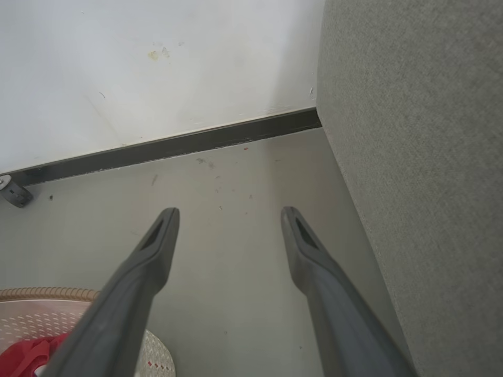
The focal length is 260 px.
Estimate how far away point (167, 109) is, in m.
0.483
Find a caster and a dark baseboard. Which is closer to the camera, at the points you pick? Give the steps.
Caster: pixel (17, 195), depth ~ 57.5 cm
Dark baseboard: pixel (294, 122), depth ~ 49.9 cm
Comparison: 49.9 < 57.5
Closer: dark baseboard
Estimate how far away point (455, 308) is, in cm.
13.4
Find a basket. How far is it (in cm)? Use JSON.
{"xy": [31, 313], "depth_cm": 28.7}
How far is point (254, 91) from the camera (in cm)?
45.4
